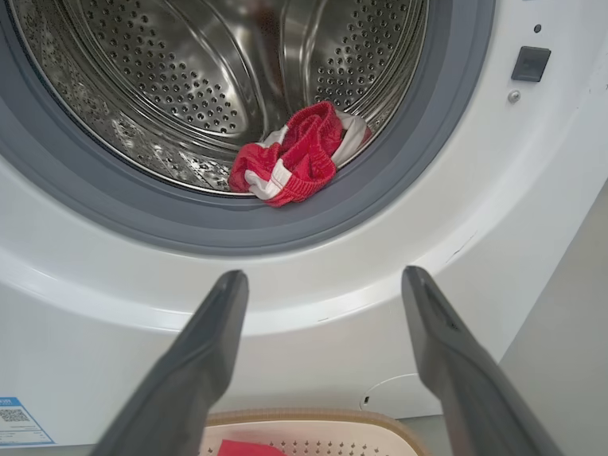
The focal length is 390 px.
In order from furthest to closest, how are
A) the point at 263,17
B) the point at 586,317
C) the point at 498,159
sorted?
the point at 586,317
the point at 263,17
the point at 498,159

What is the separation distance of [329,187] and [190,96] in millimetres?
383

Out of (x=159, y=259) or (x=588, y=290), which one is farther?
(x=588, y=290)

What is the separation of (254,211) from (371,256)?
0.368 feet

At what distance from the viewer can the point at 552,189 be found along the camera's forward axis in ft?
0.96

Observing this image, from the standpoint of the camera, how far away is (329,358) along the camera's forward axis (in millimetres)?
402

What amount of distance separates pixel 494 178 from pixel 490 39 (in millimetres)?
106

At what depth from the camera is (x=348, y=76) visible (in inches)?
23.29

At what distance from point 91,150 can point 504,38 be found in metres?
0.32

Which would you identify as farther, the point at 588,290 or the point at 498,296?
the point at 588,290

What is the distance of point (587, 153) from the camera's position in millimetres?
277

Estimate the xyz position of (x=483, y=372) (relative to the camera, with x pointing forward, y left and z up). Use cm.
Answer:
(6.7, -3.3, -2.6)

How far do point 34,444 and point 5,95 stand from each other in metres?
0.41

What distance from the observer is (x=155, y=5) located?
1.804 ft

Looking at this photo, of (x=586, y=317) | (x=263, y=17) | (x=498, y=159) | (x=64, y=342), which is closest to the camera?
(x=498, y=159)

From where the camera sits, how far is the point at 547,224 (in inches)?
12.44

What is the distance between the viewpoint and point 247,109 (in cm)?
62.4

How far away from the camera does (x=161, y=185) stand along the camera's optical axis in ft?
1.18

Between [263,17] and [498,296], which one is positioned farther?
[263,17]

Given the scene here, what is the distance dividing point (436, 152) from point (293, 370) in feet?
0.88

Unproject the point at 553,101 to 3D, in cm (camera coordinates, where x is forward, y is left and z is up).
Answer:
(26.5, -18.0, 9.2)

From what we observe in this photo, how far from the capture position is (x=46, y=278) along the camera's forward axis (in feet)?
1.07

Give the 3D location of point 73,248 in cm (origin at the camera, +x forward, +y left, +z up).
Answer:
(32.0, 18.2, -1.7)
